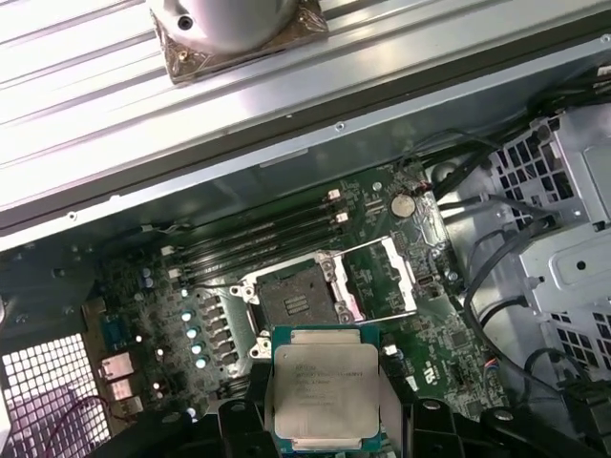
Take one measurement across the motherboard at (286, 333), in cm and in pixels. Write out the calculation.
True size ≈ 29.9 cm
Edge pixels: (109, 386), (462, 282)
Apparent size = √((462 − 109)² + (386 − 282)²) = 368 px
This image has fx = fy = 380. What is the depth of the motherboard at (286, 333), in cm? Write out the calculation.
Distance from the camera = focal length × true size / apparent size = 380 × 29.9 / 368 = 30.9 cm
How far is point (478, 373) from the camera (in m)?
0.318
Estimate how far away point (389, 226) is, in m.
0.328
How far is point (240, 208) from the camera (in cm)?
32.7
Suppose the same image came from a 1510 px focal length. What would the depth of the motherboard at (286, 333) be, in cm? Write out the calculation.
Distance from the camera = focal length × true size / apparent size = 1510 × 29.9 / 368 = 122.7 cm
